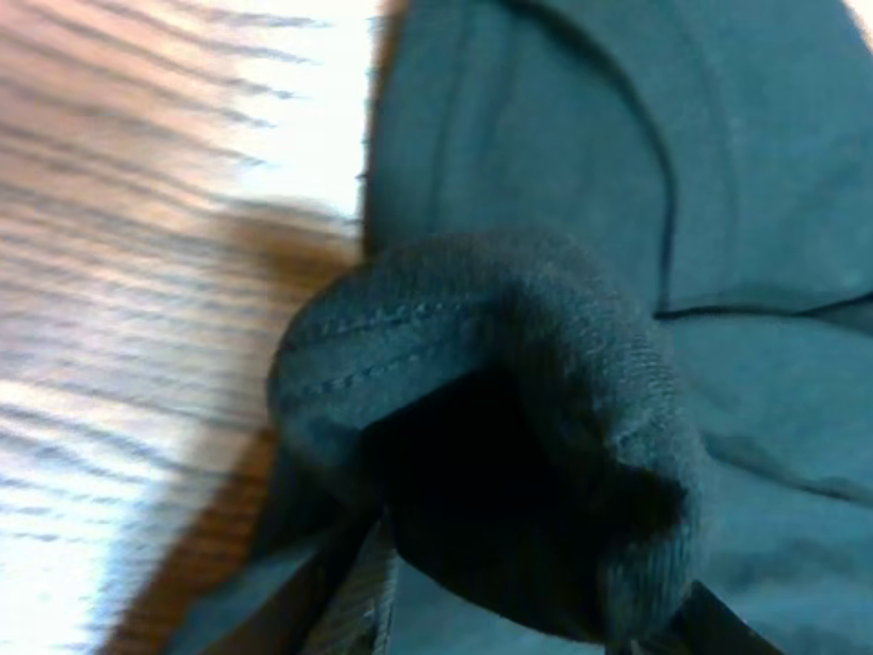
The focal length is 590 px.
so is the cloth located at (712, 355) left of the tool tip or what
No
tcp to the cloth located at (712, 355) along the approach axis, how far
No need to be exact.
0.09 m
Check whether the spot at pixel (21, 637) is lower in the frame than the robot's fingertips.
Yes
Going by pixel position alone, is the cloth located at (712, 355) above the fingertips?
Yes
